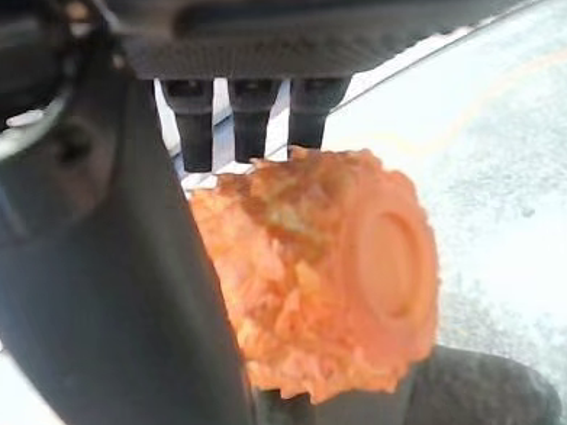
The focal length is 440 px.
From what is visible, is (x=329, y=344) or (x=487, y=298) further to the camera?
(x=487, y=298)

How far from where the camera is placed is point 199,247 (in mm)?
67

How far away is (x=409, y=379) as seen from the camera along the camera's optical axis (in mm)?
163

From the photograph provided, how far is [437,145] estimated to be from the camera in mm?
238

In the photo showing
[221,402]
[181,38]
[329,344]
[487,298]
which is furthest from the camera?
[487,298]

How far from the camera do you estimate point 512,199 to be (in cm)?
18.5

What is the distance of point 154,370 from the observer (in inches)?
2.48

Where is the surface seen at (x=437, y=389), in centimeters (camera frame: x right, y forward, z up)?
(4.9, 15.5, -5.8)

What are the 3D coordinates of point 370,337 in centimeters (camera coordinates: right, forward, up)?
(2.3, 12.8, -3.4)

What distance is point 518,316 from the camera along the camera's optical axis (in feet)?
0.50

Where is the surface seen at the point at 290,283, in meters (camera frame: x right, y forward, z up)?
(0.002, 0.121, -0.019)

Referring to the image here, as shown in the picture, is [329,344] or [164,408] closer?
[164,408]

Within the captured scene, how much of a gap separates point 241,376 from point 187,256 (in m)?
0.03

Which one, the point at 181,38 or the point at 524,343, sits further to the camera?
the point at 524,343

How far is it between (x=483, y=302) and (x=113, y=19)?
155mm

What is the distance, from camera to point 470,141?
22.2 cm

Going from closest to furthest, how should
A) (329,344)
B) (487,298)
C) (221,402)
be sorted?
(221,402) → (329,344) → (487,298)

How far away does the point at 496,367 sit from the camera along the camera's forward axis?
0.15m

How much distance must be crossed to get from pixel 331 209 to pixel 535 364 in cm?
7.5

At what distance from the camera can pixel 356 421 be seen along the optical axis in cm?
16.8

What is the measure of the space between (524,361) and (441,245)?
2.30 inches

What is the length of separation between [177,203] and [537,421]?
123 millimetres

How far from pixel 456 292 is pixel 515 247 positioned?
0.083 ft
